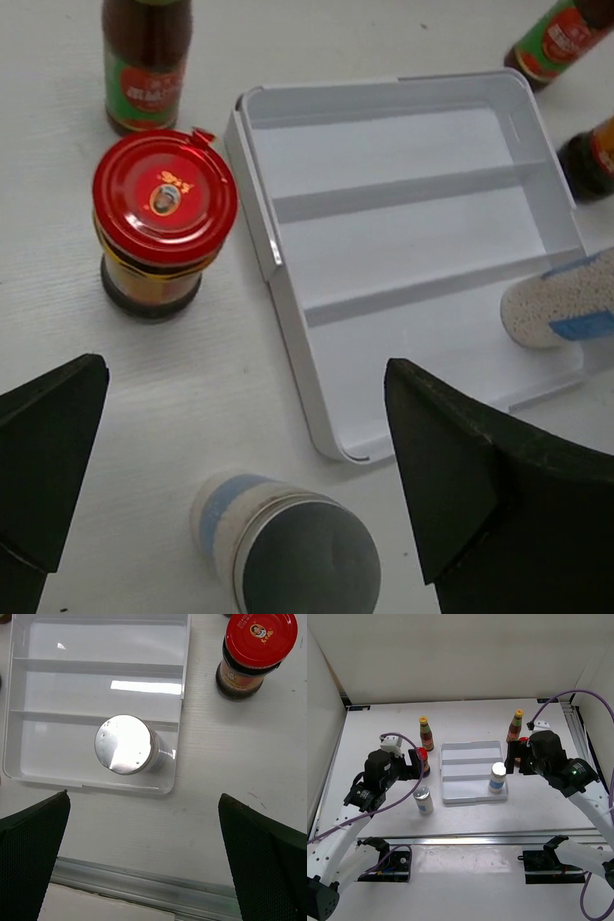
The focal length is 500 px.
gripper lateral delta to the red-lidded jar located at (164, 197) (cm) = left by 3.8
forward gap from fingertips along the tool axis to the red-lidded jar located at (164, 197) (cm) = 10.0
